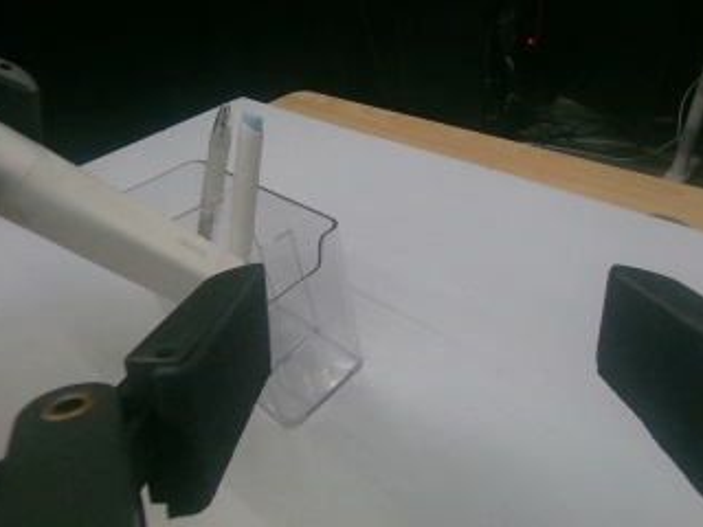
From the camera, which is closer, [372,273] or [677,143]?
[372,273]

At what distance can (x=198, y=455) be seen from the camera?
2.54 inches

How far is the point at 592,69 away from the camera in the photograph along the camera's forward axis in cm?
173.1

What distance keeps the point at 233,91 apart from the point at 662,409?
121.4cm

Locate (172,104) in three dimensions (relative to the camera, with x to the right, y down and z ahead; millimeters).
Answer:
(-381, -341, 1044)

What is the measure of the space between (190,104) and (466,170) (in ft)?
2.711

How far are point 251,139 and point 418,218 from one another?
189 mm

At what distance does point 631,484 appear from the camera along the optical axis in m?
0.210

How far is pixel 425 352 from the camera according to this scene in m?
0.287

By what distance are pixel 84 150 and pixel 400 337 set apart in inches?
33.22

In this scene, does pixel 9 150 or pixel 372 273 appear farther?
pixel 372 273

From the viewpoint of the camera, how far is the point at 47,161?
14.1cm

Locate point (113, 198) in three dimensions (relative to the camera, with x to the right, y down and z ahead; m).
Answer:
(-0.075, -0.021, 0.156)

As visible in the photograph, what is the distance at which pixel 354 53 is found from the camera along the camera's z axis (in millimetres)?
1415

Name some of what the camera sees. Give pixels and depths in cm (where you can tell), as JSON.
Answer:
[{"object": "holder", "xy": [302, 330], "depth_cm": 23.0}, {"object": "clear pen", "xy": [216, 165]}, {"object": "white marker", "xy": [82, 214], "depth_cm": 14.8}]

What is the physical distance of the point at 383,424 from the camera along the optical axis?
0.831ft

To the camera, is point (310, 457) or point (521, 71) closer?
point (310, 457)

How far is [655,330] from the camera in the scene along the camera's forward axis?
7.8 centimetres
